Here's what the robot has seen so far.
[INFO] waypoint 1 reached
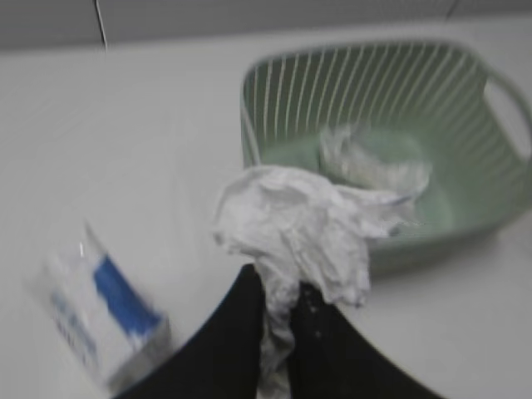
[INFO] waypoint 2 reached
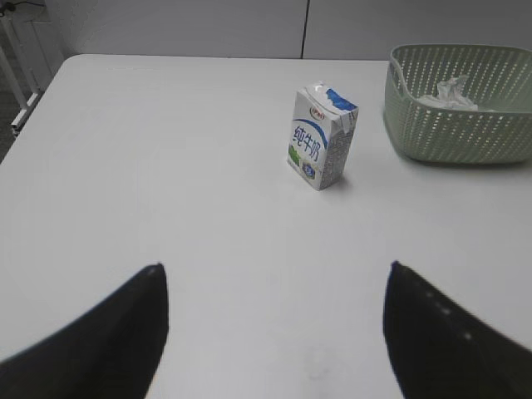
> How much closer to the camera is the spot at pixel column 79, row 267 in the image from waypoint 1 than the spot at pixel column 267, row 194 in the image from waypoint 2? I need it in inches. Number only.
9.5
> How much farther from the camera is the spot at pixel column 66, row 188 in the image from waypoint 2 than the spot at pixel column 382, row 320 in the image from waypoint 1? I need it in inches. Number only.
4.9
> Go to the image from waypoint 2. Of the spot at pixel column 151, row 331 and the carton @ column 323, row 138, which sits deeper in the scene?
carton @ column 323, row 138
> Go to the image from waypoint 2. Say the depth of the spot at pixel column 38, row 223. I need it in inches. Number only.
16.9
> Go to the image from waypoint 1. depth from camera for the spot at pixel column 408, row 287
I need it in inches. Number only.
14.4
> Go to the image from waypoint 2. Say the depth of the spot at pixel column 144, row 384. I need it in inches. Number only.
4.0
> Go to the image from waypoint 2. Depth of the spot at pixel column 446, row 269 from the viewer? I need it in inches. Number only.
16.4
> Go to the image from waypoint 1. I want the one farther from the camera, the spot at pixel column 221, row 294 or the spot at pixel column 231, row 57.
spot at pixel column 231, row 57
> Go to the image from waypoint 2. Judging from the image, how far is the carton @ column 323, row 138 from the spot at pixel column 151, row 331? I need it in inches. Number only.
13.9
